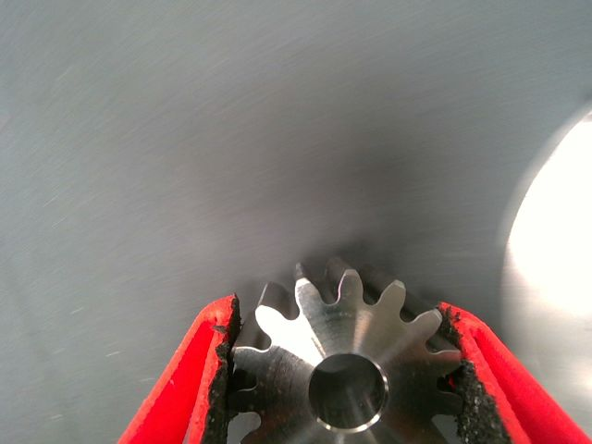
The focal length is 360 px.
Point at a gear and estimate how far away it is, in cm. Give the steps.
Pixel: (368, 381)
Edges: (233, 351), (459, 351)
Span in the image = 459 - 233 = 226 px
Actual span: about 4.7 cm
Depth = focal length * actual span / span in the image = 360 * 4.7 / 226 = 7.5 cm
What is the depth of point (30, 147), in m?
0.11
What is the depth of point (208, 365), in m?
0.07
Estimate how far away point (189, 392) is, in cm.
6.7
